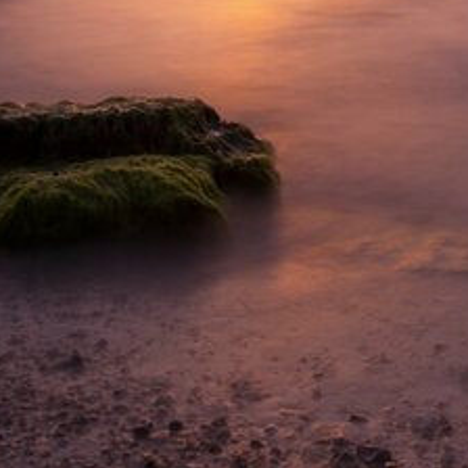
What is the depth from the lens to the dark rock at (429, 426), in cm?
496.5
